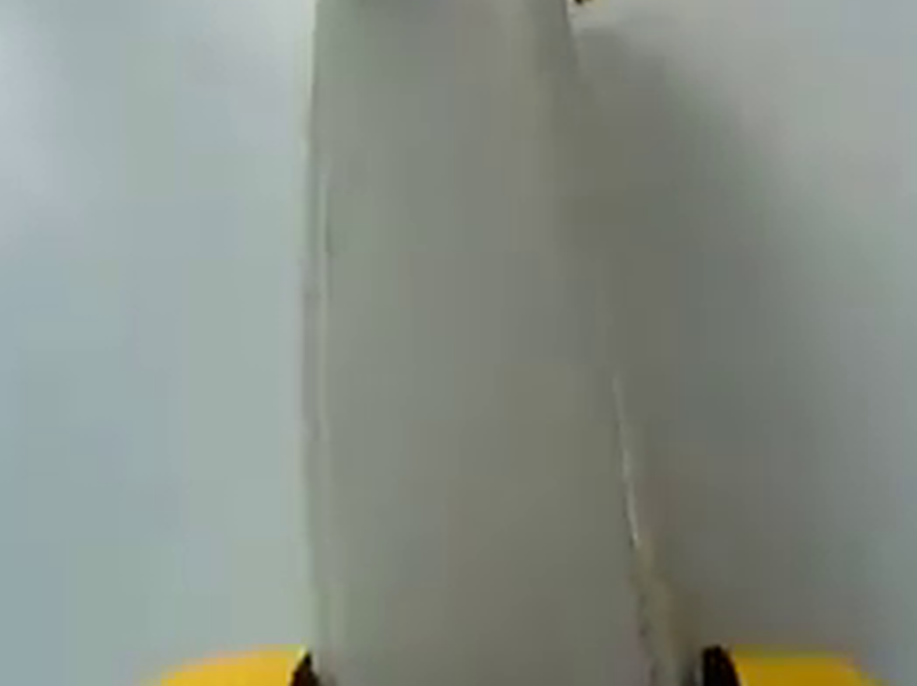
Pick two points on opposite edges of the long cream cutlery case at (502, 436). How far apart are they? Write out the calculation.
Actual size ~ 4.7 cm
Opposite edges: (307, 464), (619, 420)
Apparent size = sqrt((619 - 307)**2 + (464 - 420)**2) = 315 px
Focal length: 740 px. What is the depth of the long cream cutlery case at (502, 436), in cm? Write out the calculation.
Depth = focal length * actual size / apparent size = 740 * 4.7 / 315 = 11.0 cm
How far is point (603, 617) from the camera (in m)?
0.09
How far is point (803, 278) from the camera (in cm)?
14.9
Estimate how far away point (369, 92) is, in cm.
13.2
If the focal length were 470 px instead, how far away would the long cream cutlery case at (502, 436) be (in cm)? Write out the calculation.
Depth = focal length * actual size / apparent size = 470 * 4.7 / 315 = 7.0 cm
